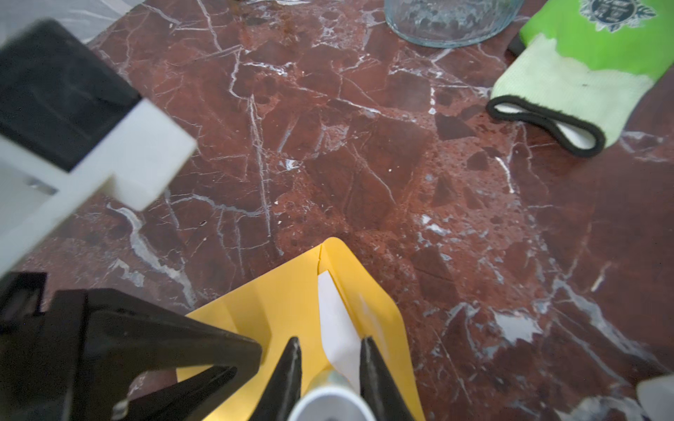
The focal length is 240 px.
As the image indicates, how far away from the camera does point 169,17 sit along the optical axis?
315 mm

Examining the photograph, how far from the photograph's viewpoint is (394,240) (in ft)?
0.509

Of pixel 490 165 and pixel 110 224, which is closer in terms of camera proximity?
pixel 490 165

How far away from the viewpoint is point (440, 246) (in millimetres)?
149

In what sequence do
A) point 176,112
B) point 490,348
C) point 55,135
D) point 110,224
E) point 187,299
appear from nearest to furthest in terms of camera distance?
point 55,135 < point 490,348 < point 187,299 < point 110,224 < point 176,112

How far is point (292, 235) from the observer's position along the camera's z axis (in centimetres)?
16.7

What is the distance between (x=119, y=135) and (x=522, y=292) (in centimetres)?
19.4

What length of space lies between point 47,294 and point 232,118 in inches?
7.49

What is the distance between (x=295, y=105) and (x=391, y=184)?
0.114 meters

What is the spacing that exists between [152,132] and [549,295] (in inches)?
7.83

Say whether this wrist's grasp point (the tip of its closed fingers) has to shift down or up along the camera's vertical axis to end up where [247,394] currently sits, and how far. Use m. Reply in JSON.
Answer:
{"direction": "down", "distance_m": 0.044}

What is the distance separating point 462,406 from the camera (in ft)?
0.387

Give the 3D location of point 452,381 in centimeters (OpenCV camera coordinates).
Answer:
(6.4, 8.2, 12.2)

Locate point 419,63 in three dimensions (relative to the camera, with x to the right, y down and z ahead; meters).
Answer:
(0.082, -0.125, 0.214)

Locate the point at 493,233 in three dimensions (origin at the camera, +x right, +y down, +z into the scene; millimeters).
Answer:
(103, 13, 148)

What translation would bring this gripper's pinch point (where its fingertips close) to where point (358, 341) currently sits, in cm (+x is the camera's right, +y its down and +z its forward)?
(1.6, 1.7, 3.8)

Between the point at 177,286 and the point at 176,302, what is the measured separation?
0.035ft

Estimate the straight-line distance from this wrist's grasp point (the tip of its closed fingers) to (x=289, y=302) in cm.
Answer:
5.8

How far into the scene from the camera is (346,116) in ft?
0.665

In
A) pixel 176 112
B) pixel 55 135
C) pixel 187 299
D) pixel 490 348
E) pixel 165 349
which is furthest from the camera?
pixel 176 112

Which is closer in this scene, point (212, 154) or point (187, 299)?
point (187, 299)

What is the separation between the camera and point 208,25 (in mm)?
293

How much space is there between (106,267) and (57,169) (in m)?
0.158

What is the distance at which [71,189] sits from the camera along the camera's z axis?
0.066 metres

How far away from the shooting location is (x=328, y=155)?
18.9 cm

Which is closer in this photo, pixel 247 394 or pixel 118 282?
pixel 247 394

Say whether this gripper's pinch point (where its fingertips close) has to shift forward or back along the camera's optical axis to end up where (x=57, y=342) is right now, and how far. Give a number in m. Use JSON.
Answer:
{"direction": "back", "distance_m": 0.025}
